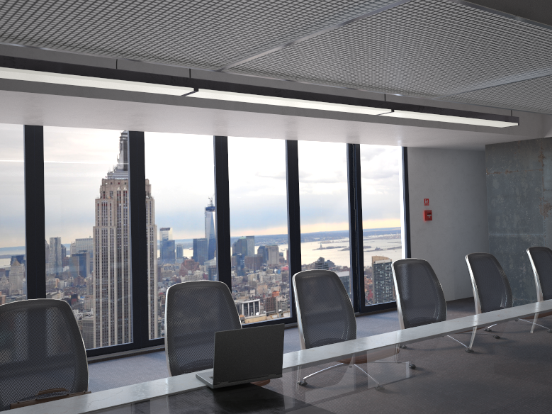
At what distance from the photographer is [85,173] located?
702 cm

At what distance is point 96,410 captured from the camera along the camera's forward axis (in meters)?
2.78

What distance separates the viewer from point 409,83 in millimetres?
3644

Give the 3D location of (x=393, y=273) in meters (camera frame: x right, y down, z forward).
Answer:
(0.93, 0.53, 4.97)

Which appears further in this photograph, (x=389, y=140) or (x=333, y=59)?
(x=389, y=140)

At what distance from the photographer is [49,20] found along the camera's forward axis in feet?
7.60

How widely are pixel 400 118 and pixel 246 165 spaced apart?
2.17 m

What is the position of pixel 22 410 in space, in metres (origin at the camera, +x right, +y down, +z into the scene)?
(-1.11, 0.89, 2.80)

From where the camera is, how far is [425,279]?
5.08 meters

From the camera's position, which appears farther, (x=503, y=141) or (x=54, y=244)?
(x=503, y=141)

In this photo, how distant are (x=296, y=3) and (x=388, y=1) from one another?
1.05 feet

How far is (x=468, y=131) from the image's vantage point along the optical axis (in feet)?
26.2

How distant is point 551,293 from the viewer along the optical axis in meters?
5.92

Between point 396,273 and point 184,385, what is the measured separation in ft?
7.70

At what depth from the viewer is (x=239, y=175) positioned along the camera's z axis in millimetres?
8226

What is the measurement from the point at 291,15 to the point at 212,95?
2340 millimetres

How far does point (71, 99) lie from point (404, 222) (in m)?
6.20

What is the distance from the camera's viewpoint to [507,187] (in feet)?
31.2

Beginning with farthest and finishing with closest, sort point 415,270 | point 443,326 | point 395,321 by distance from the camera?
point 395,321 > point 415,270 > point 443,326

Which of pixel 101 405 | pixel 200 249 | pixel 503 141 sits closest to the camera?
pixel 101 405

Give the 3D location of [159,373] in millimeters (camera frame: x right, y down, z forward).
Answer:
(-1165, 1664, 6359)

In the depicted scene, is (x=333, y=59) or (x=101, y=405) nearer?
(x=101, y=405)

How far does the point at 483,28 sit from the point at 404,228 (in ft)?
24.9
